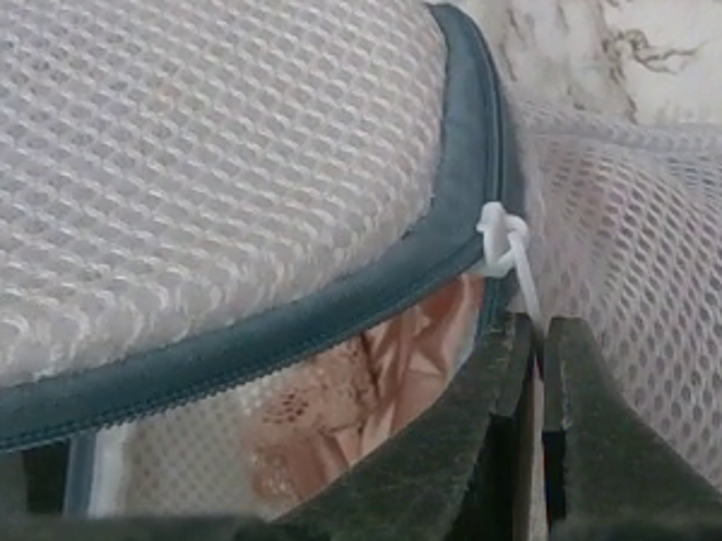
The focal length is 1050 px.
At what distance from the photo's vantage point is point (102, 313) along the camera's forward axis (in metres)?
0.134

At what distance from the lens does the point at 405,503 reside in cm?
8.3

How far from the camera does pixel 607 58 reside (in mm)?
336

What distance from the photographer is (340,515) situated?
0.265ft

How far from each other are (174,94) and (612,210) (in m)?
0.068

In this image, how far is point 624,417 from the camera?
0.327 ft

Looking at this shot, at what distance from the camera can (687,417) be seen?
16.2cm

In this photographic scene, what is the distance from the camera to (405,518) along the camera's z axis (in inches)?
3.14

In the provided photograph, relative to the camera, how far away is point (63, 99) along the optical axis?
151 mm

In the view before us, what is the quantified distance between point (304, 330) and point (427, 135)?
0.114 feet

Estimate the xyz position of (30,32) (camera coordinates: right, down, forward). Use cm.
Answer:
(-4.5, -3.4, 15.7)

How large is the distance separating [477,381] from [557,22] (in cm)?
26.6

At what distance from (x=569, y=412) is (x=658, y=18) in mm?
256

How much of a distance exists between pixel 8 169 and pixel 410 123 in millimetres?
53

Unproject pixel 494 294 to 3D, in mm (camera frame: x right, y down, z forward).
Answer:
(20, 4, 155)

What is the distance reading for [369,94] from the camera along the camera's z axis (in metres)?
0.157

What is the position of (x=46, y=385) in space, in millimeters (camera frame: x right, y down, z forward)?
(-35, 13, 133)
